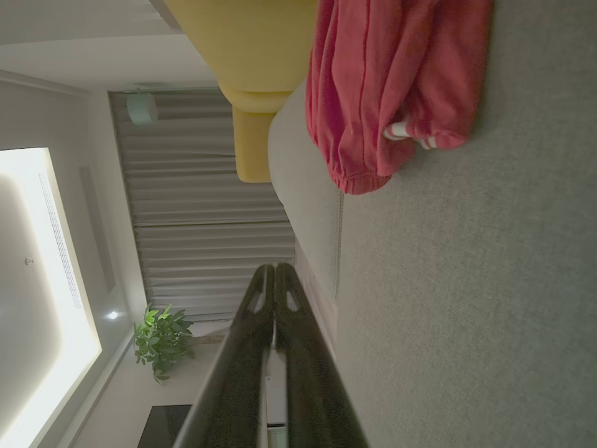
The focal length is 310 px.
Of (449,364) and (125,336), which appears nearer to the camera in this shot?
(449,364)

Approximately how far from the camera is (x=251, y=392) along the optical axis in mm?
60

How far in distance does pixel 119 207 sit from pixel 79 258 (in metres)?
0.821

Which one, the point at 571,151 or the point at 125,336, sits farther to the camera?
the point at 125,336

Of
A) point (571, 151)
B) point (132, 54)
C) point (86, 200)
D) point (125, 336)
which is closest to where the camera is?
point (571, 151)

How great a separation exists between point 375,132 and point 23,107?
3.297 meters

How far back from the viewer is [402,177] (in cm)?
24.0

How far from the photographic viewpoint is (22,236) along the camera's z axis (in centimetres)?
221.3

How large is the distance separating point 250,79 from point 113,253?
3496 millimetres

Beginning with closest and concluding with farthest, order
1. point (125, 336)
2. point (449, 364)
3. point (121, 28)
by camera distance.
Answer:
1. point (449, 364)
2. point (121, 28)
3. point (125, 336)

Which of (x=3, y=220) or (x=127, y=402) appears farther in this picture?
(x=127, y=402)

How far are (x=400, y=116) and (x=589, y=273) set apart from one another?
115 millimetres

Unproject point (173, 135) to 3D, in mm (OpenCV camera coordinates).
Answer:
(-1438, -1021, 3505)

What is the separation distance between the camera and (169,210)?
3.727 m

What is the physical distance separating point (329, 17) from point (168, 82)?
129.33 inches

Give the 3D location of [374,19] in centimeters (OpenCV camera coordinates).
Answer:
(4.0, -10.7, 17.2)

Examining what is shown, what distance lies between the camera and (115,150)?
3430 millimetres

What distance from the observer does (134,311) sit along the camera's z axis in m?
3.983

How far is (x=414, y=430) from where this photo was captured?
220 millimetres

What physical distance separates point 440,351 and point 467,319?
0.114 ft

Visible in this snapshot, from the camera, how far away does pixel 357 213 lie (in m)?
0.343

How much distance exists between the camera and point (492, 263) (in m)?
0.156

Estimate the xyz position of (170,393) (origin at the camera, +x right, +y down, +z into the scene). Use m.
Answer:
(-1.335, 1.767, 2.951)
